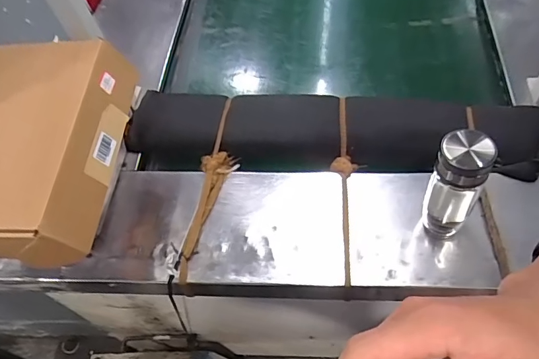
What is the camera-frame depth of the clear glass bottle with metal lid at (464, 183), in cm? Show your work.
Edge pixels: (478, 130), (428, 231)
True span parallel to the image plane ≈ 17.8 cm
Span in pixels = √((478 - 428)² + (231 - 130)²) = 113 px
Focal length ≈ 430 px
Depth = focal length × true span / span in pixels = 430 × 17.8 / 113 = 67.7 cm
